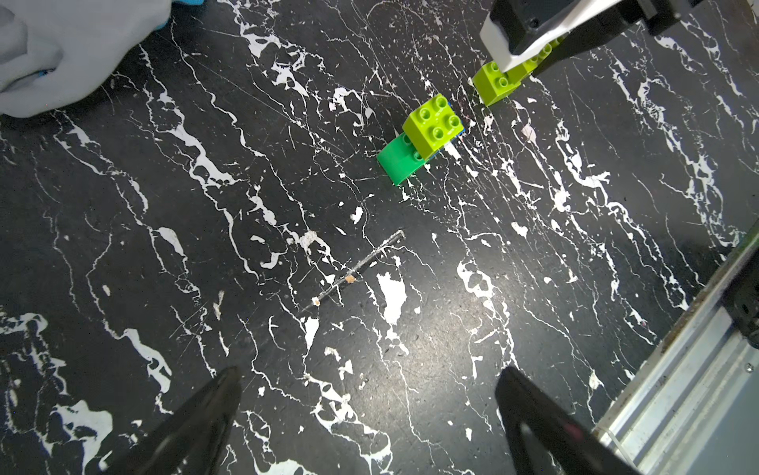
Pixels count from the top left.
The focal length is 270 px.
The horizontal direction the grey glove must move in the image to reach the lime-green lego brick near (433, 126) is right.
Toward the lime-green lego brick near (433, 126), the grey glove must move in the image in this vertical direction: down.
